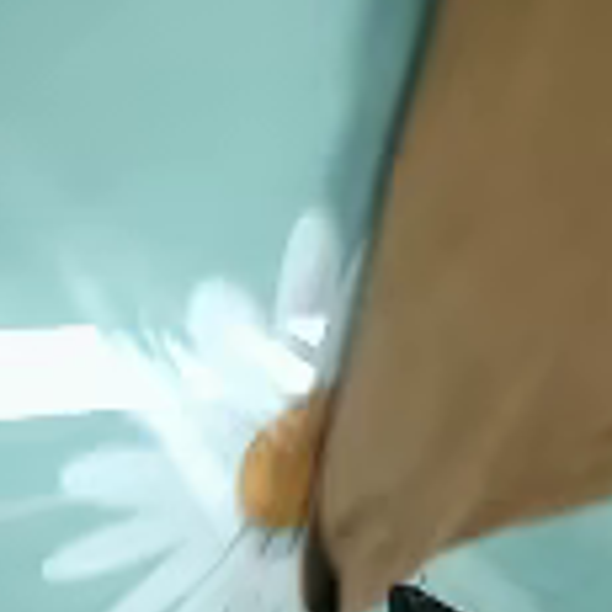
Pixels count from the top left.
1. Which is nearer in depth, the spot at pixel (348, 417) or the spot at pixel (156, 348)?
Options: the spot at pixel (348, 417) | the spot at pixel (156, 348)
the spot at pixel (156, 348)
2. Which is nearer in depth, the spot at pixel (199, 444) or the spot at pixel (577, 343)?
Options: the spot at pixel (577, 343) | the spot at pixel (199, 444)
the spot at pixel (199, 444)
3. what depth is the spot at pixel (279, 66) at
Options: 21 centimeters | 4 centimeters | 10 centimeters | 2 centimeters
21 centimeters
